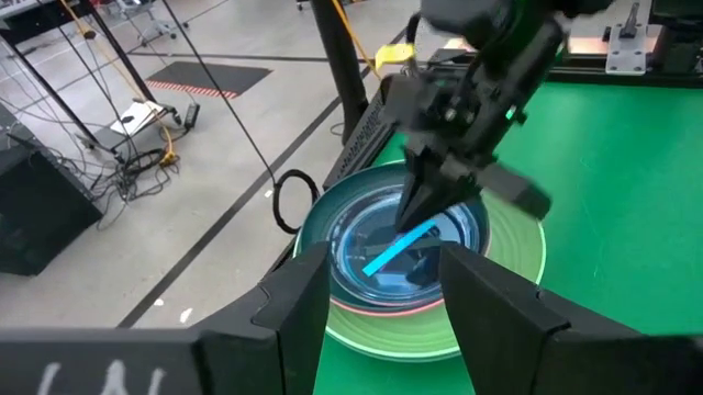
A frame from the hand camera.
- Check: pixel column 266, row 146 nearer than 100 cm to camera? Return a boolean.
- False
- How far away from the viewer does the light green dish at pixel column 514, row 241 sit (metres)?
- That's 0.348 m.
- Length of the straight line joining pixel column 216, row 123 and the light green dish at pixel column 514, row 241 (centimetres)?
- I'd say 260.6 cm.
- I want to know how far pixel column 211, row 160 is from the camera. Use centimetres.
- Depth: 226.0 cm.
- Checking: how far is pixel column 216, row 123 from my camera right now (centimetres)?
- Approximately 259.9 cm.
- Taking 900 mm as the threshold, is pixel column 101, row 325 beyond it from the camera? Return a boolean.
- True
